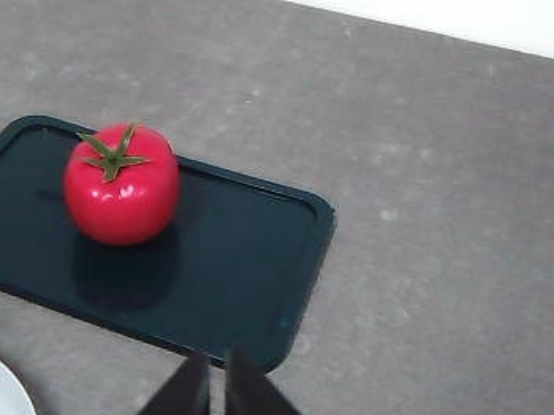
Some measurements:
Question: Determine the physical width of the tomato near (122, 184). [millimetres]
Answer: Approx. 75 millimetres.

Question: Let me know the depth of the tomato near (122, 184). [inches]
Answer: Approx. 17.8 inches.

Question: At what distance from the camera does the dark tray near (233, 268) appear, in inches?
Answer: Approx. 19.0 inches.

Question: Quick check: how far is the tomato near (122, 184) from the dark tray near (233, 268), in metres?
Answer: Approx. 0.096 metres.

